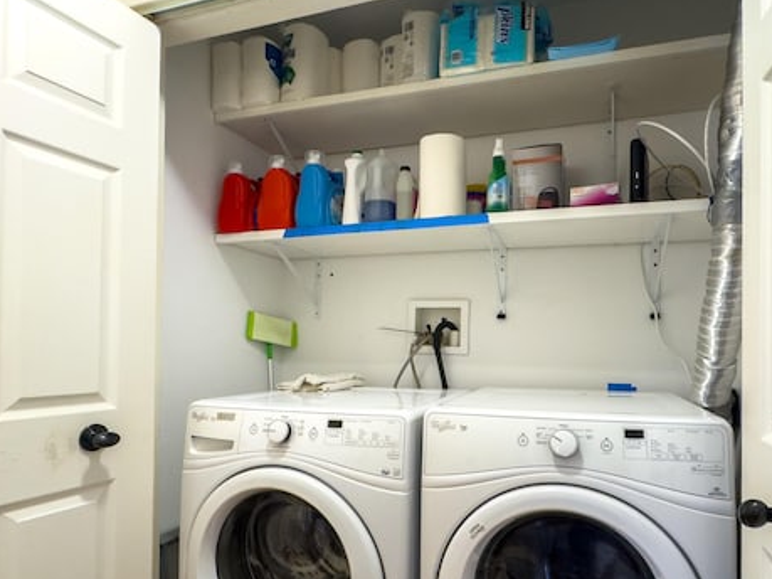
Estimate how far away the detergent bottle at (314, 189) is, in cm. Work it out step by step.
Endpoints: (318, 150), (307, 229)
Physical size: about 26.3 cm
Size in the image = sqrt((318 - 307)^2 + (229 - 150)^2) = 80 px
Focal length: about 510 px
Distance = focal length * physical size / size in the image = 510 * 26.3 / 80 = 167.7 cm
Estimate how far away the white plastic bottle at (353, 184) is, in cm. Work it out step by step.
Endpoints: (356, 152), (352, 224)
Physical size: about 23.5 cm
Size in the image = sqrt((356 - 352)^2 + (224 - 152)^2) = 72 px
Distance = focal length * physical size / size in the image = 510 * 23.5 / 72 = 166.5 cm
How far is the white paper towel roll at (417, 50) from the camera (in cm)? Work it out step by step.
Endpoints: (420, 10), (420, 80)
Physical size: about 22.1 cm
Size in the image = 80 - 10 = 70 px
Distance = focal length * physical size / size in the image = 510 * 22.1 / 70 = 161.0 cm
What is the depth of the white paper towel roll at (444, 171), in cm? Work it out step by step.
Endpoints: (441, 133), (441, 217)
Physical size: about 25.6 cm
Size in the image = 217 - 133 = 84 px
Distance = focal length * physical size / size in the image = 510 * 25.6 / 84 = 155.4 cm
